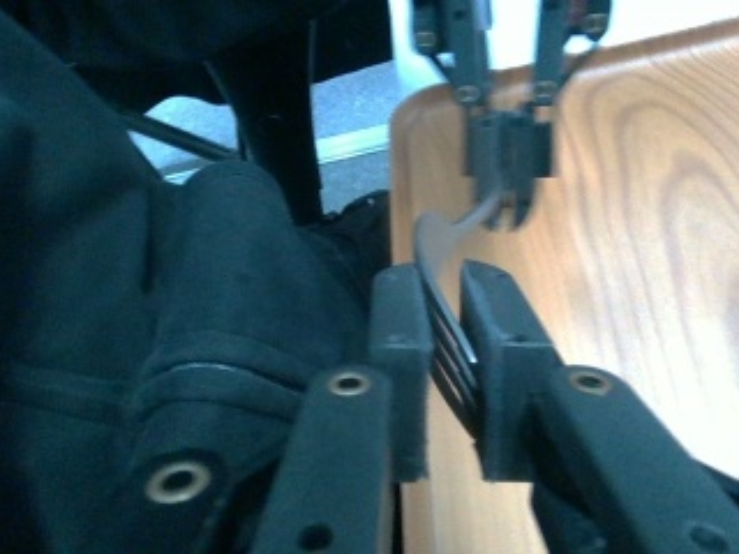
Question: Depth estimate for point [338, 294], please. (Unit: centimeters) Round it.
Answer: About 26 cm

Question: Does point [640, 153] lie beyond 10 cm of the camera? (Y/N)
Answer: Y

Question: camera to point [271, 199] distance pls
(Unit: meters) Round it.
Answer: About 0.27 m

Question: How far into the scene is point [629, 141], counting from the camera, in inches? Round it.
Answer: About 10 in

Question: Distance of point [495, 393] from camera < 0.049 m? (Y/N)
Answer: N

